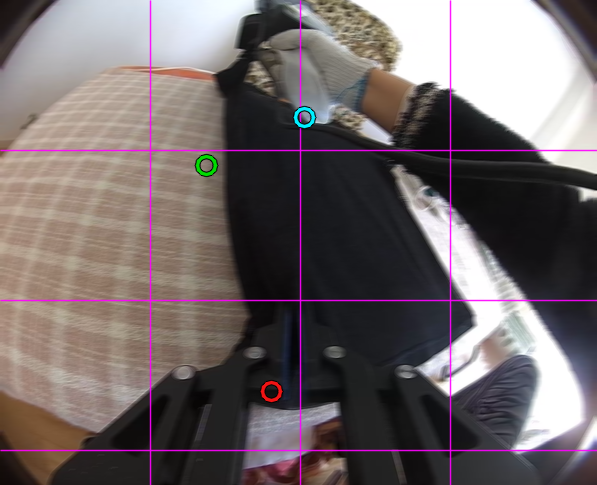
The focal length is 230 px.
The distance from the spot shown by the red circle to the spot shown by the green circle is 24.0 cm.
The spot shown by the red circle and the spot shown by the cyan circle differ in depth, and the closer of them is the spot shown by the red circle.
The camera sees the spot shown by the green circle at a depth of 23.5 cm.
